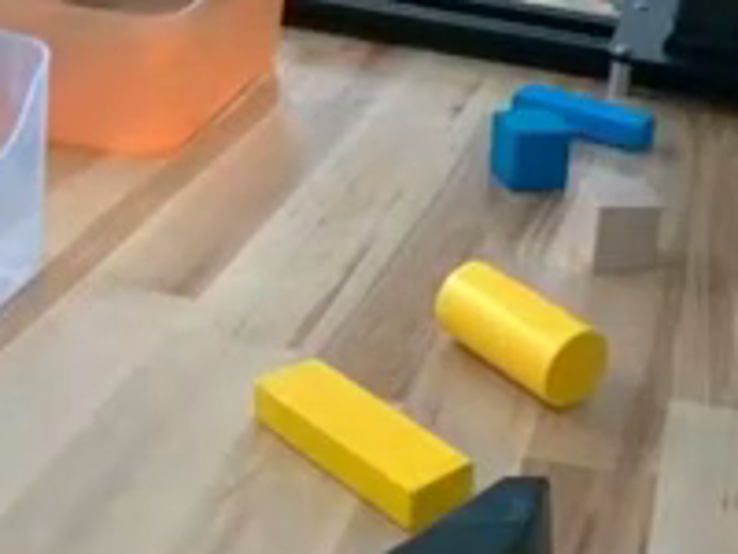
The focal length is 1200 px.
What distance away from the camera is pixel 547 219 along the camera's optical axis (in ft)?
1.811

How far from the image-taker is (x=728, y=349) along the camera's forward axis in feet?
1.487

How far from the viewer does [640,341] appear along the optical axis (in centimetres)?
45.5

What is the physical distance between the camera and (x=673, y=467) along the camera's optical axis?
38.3cm

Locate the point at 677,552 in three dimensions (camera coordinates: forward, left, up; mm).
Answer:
(345, -90, -82)

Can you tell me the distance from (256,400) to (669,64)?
41.7 centimetres

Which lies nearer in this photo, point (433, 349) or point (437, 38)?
point (433, 349)

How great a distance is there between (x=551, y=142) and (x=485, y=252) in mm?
84

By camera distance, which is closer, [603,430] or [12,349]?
[603,430]

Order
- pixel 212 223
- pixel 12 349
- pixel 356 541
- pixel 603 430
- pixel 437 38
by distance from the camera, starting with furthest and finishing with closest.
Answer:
pixel 437 38
pixel 212 223
pixel 12 349
pixel 603 430
pixel 356 541

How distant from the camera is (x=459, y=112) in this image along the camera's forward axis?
2.195 ft

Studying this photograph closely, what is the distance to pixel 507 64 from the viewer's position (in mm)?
747

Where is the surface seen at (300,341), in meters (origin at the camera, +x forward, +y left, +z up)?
(0.450, 0.022, -0.023)

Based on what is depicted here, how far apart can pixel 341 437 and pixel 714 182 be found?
305mm

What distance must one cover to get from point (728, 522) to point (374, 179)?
0.906 feet

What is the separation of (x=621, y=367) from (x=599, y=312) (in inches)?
1.66

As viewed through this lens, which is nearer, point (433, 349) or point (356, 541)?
point (356, 541)

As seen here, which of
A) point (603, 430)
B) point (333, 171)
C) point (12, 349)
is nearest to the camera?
point (603, 430)

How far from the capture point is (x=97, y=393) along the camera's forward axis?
419 millimetres

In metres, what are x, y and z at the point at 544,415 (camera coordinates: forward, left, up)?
(0.410, -0.060, -0.047)

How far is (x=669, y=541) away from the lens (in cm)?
35.1

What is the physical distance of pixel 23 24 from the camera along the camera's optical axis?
570 mm

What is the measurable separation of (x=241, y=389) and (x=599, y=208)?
168 millimetres
